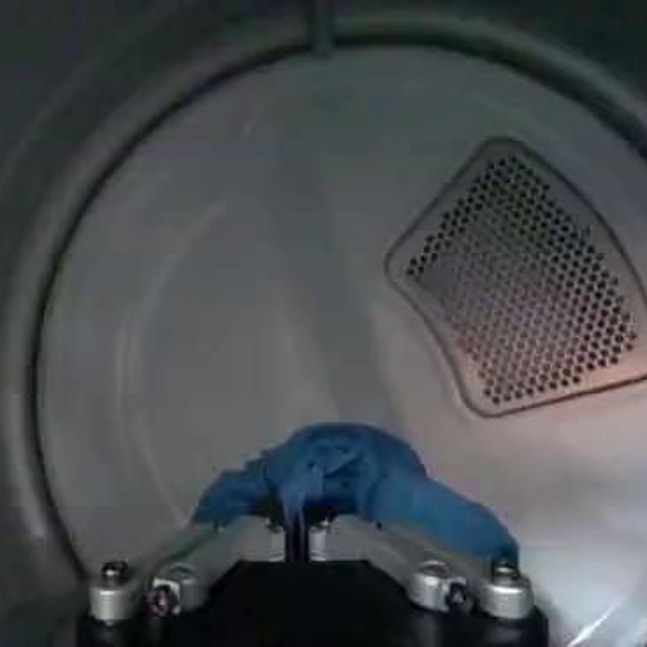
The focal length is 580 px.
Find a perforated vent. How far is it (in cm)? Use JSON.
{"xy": [528, 282], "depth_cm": 49.5}
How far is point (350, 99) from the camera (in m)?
0.487
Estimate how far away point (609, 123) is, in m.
0.460
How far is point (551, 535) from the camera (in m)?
0.485
